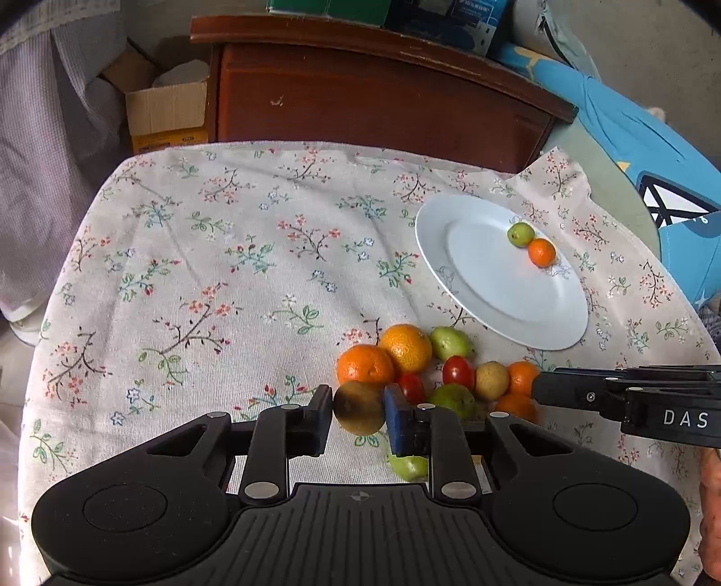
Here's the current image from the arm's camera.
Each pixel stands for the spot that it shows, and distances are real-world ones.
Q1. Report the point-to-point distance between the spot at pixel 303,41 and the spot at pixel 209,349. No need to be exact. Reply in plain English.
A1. Best guess: 286 mm.

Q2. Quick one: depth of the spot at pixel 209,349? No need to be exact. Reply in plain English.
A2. It's 196 mm away.

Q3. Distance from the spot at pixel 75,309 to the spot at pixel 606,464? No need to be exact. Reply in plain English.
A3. Around 290 mm, point to point.

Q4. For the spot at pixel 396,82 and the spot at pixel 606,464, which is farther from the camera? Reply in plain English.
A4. The spot at pixel 396,82 is further away.

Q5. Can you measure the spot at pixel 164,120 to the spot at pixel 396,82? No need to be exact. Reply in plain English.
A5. Around 326 mm, point to point.

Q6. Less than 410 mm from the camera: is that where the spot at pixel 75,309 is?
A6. Yes

